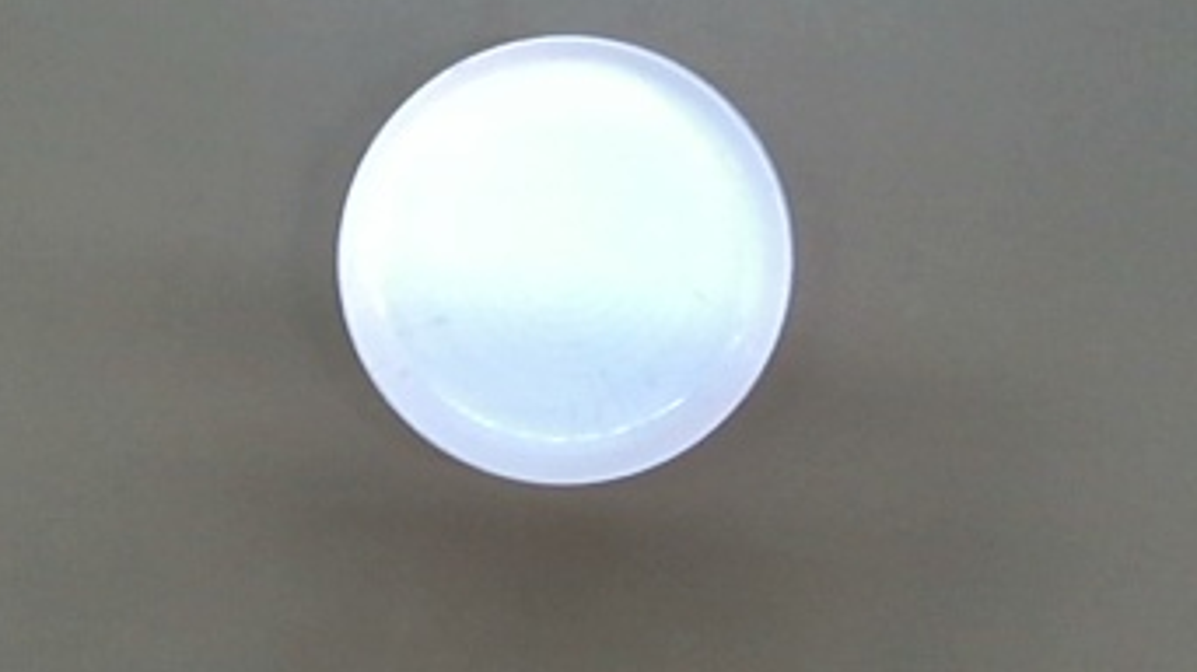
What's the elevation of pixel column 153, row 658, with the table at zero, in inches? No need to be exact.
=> 0 inches
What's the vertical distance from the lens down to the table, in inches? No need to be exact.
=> 22 inches
